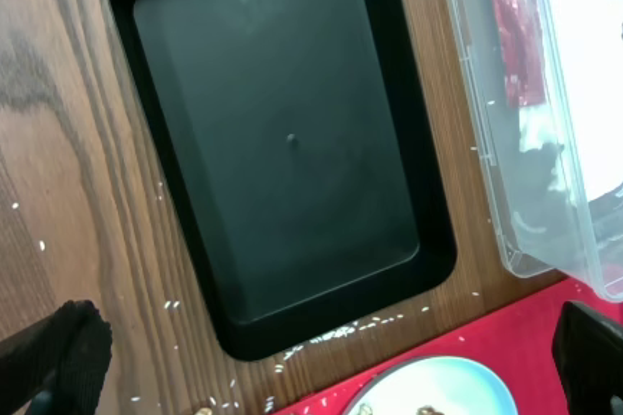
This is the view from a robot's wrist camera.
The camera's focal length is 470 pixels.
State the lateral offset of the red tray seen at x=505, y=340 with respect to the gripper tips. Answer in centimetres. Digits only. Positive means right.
16.0
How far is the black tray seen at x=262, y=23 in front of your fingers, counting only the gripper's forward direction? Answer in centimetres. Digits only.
27.7
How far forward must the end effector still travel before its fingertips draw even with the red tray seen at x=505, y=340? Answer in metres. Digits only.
0.240
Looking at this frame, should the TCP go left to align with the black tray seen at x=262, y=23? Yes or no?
yes
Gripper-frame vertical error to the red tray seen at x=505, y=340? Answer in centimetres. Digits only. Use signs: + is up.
-26.3
